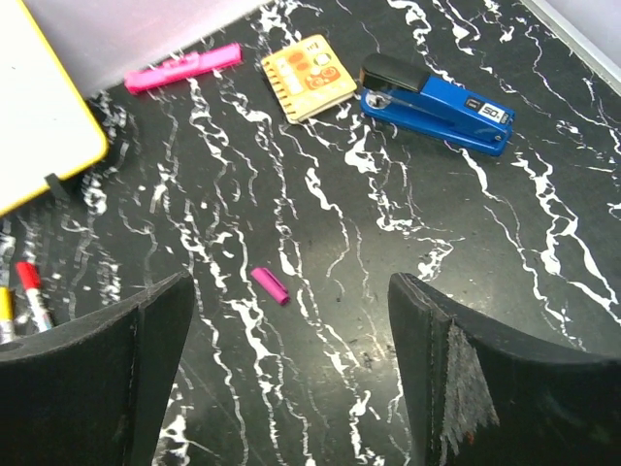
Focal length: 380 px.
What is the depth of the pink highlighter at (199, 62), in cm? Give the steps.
True size ≈ 16.2 cm
Edge pixels: (124, 85), (240, 51)
Size in the image = √((240 − 124)² + (85 − 51)²) = 121 px
Distance from the camera = focal length × true size ÷ size in the image = 380 × 16.2 ÷ 121 = 50.9 cm
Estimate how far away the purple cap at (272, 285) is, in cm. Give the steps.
True size ≈ 4.5 cm
Edge pixels: (255, 268), (288, 301)
Size in the image = √((288 − 255)² + (301 − 268)²) = 47 px
Distance from the camera = focal length × true size ÷ size in the image = 380 × 4.5 ÷ 47 = 36.4 cm
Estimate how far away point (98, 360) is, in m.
0.078
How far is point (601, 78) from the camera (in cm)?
35.7
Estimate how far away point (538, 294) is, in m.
0.302
